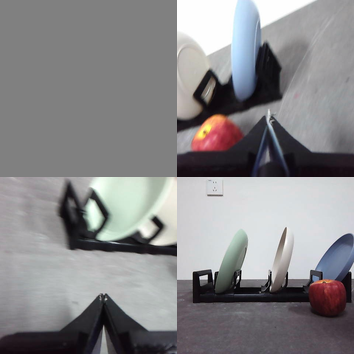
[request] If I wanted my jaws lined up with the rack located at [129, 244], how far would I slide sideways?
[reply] right 6 cm
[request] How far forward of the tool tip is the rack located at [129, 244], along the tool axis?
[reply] 25 cm
